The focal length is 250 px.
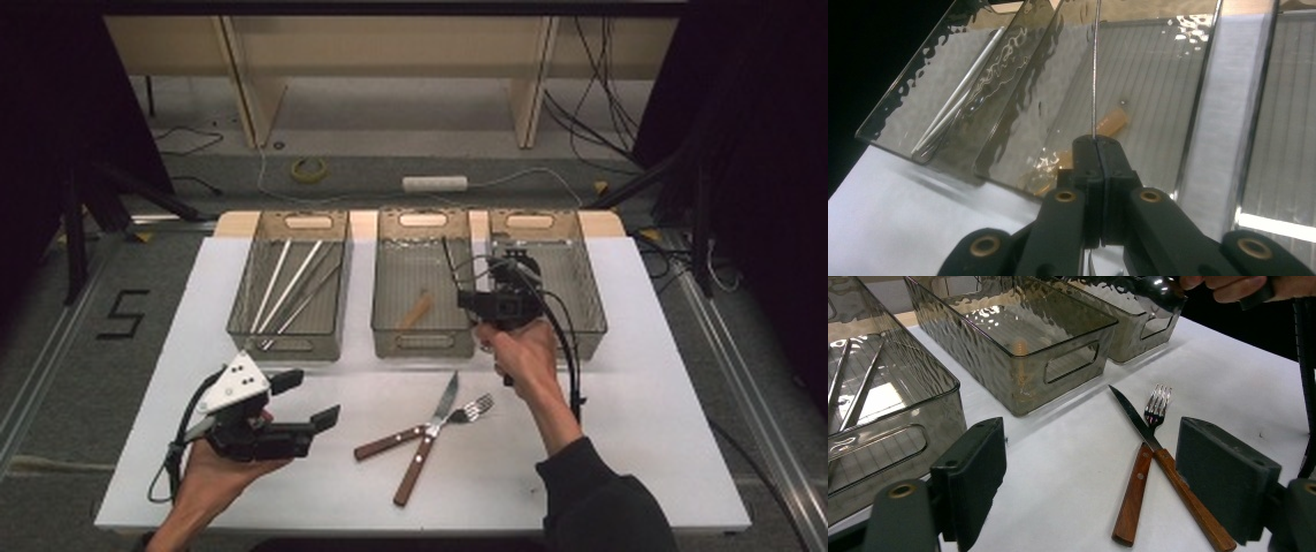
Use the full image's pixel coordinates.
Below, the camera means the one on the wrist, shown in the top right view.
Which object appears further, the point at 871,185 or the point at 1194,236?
the point at 871,185

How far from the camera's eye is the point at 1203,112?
0.233 m

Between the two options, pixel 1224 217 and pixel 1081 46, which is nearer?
pixel 1224 217

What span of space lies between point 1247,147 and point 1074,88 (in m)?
0.186

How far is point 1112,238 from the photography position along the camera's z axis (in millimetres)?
80

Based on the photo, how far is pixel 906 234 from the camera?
11.62 inches

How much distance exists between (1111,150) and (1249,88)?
20.1cm

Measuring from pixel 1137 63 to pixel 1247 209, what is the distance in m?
0.181

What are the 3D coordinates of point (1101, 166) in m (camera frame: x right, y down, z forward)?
(0.010, 0.010, 0.087)

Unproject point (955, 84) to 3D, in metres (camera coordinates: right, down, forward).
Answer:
(-0.186, -0.086, 0.398)

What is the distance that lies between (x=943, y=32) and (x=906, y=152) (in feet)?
0.595

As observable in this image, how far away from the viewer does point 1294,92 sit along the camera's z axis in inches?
8.33

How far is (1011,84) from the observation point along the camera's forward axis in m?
0.298

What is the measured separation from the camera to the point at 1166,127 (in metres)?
0.238

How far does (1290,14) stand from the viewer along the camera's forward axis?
0.805 feet

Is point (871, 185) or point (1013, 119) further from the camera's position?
point (871, 185)

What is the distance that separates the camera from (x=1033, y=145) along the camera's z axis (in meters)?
0.265
